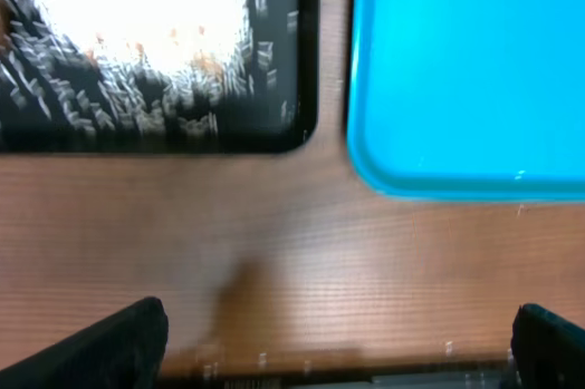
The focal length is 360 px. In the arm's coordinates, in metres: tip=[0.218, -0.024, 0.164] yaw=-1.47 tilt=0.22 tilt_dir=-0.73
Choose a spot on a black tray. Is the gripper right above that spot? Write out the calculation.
Black tray: pixel (252, 130)
Spot straight below the gripper: (300, 163)
Gap right in the picture ~ -0.032 m
Gap up in the picture ~ 0.024 m
Picture right, in the arm's axes = (cos(yaw), sin(yaw)) = (cos(-1.47), sin(-1.47)) = (0.101, -0.995)
Picture up, in the arm's axes = (-sin(yaw), cos(yaw)) = (0.995, 0.101)
Move = gap right * picture right + gap up * picture up = -0.032 * (0.101, -0.995) + 0.024 * (0.995, 0.101) = (0.021, 0.034) m
Target = tip + move = (0.218, -0.024) + (0.021, 0.034) = (0.239, 0.010) m
Length of the move = sqrt(0.021**2 + 0.034**2) = 0.040 m
Lined up (within 0.02 m)? 0.040 >= 0.02, so no
